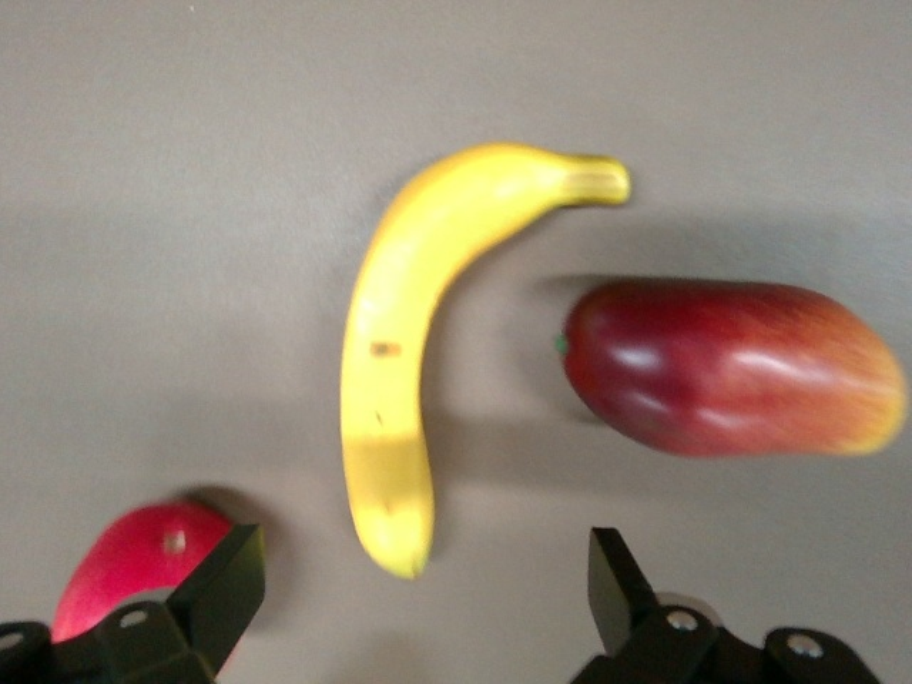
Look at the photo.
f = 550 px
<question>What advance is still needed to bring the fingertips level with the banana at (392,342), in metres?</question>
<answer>0.046 m</answer>
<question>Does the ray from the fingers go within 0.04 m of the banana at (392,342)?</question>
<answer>no</answer>
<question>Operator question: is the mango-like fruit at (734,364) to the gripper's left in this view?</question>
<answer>no</answer>
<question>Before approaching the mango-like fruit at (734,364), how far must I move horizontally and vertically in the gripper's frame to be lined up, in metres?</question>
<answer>right by 0.097 m and up by 0.056 m</answer>
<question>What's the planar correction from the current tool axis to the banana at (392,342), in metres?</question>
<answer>left by 0.015 m and up by 0.060 m</answer>
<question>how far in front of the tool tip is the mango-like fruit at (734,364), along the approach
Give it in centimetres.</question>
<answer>1.5 cm</answer>
